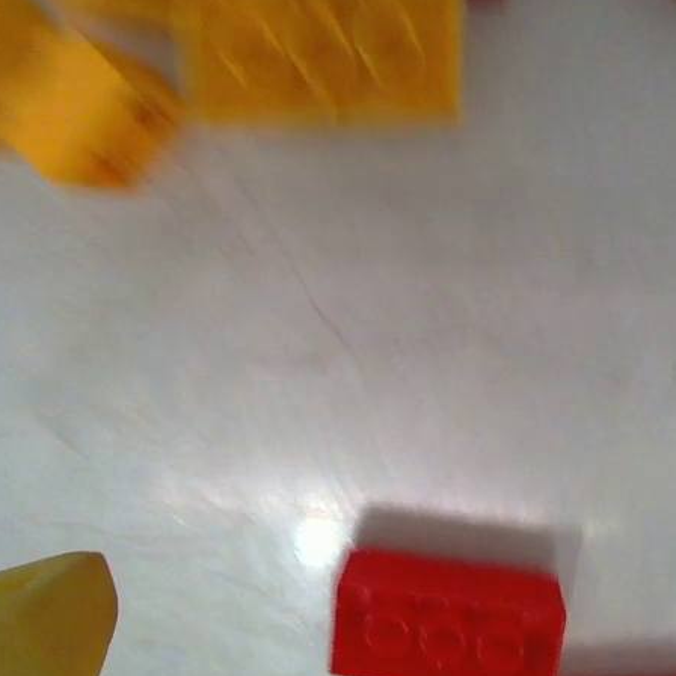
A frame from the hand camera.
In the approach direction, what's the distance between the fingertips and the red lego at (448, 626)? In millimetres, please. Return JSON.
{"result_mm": 47}
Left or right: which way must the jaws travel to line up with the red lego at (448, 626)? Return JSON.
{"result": "right"}
